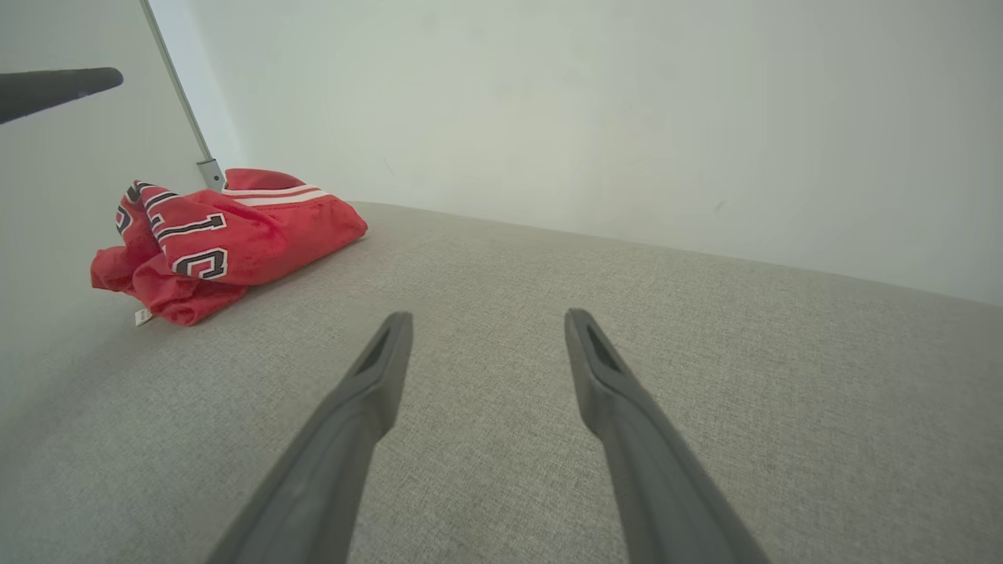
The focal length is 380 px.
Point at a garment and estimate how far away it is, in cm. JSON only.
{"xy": [214, 244], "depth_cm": 29.3}
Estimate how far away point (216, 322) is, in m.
0.303
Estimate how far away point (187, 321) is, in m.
0.299
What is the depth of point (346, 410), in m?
0.076
